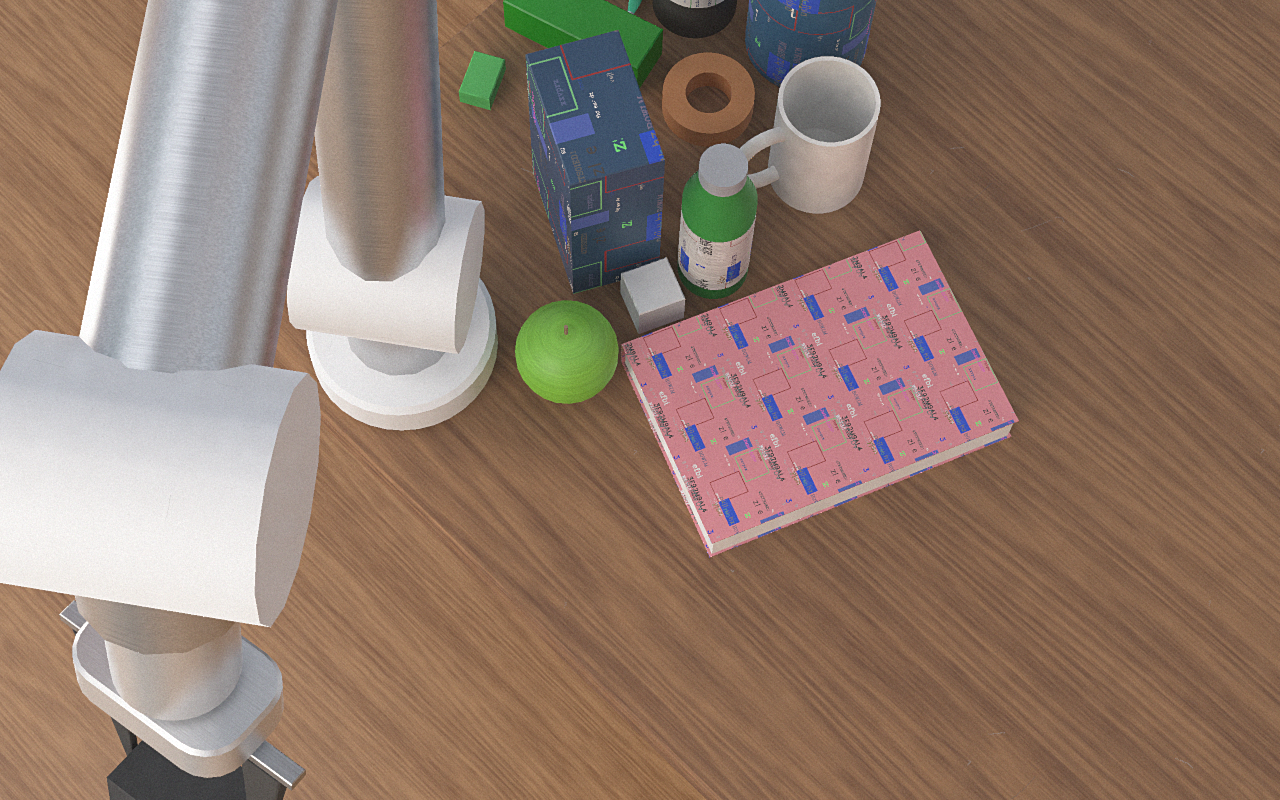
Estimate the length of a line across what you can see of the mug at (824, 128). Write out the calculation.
Physical size ≈ 10.6 cm
Opposite edges: (781, 198), (862, 69)
Size in pixels = √((862 − 781)² + (198 − 69)²) = 152 px
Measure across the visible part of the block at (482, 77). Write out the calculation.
Physical size ≈ 3.8 cm
Opposite edges: (473, 105), (491, 55)
Size in pixels = √((491 − 473)² + (105 − 55)²) = 53 px
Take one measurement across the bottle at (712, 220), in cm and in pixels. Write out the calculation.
Physical size ≈ 4.6 cm
Opposite edges: (681, 218), (754, 224)
Size in pixels = √((754 − 681)² + (224 − 218)²) = 73 px
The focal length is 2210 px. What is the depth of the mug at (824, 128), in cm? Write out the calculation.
Depth = focal length × physical size / size in pixels = 2210 × 10.6 / 152 = 154.1 cm
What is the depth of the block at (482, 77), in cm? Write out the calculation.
Depth = focal length × physical size / size in pixels = 2210 × 3.8 / 53 = 158.5 cm
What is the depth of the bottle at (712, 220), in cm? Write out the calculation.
Depth = focal length × physical size / size in pixels = 2210 × 4.6 / 73 = 139.3 cm
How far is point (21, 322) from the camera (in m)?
2.487
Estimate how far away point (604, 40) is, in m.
1.373
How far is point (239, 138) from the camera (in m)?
0.814
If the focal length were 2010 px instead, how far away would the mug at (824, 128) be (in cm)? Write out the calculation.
Depth = focal length × physical size / size in pixels = 2010 × 10.6 / 152 = 140.2 cm
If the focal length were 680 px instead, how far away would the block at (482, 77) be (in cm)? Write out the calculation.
Depth = focal length × physical size / size in pixels = 680 × 3.8 / 53 = 48.8 cm
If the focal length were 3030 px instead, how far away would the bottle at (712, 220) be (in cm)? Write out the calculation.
Depth = focal length × physical size / size in pixels = 3030 × 4.6 / 73 = 190.9 cm
